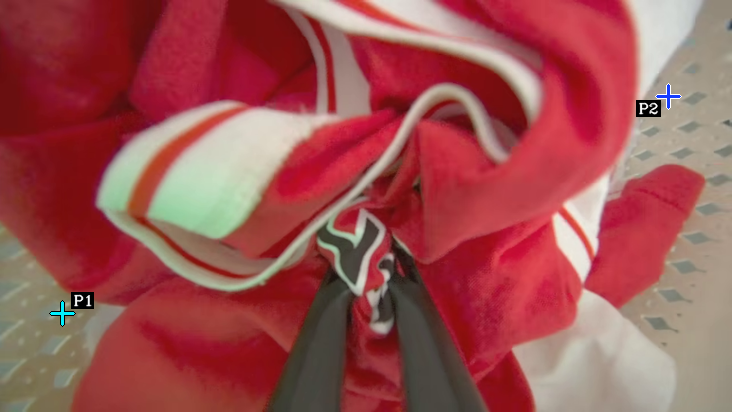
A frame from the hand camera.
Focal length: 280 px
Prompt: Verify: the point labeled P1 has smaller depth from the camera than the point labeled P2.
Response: yes

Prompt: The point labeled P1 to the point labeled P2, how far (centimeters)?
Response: 41.7 centimetres

